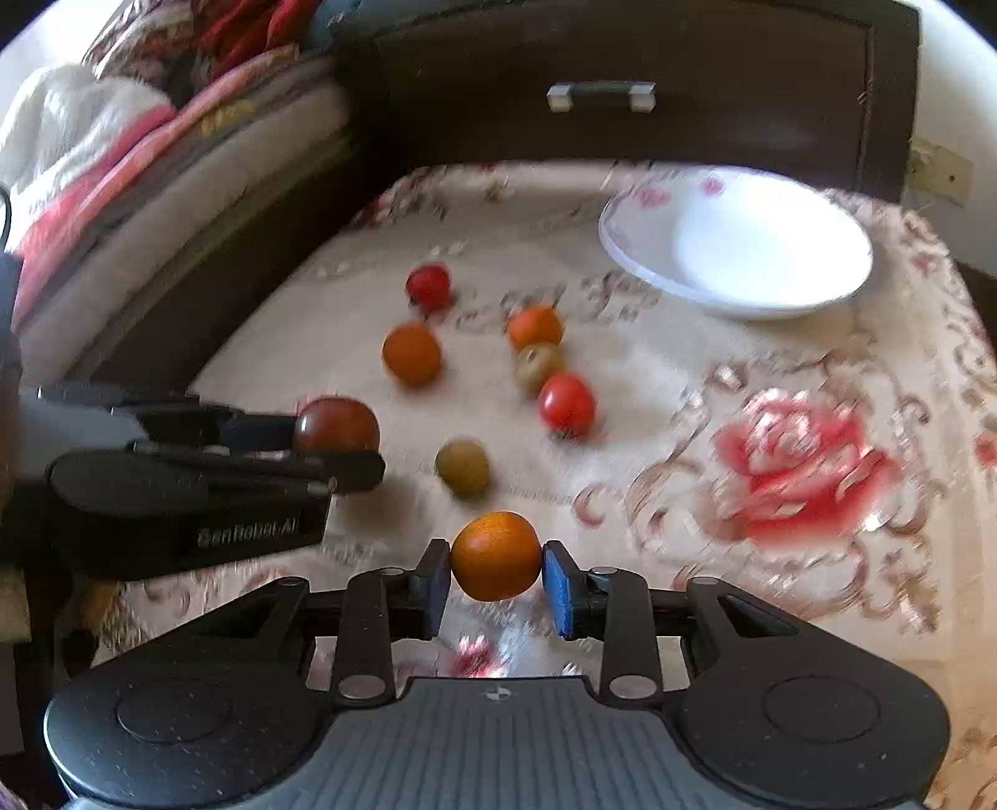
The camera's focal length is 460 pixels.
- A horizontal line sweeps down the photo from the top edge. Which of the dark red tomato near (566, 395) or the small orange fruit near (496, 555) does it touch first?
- The dark red tomato.
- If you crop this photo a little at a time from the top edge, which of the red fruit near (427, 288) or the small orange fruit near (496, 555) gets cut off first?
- The red fruit.
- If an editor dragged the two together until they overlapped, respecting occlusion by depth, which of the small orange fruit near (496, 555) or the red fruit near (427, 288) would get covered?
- The red fruit.
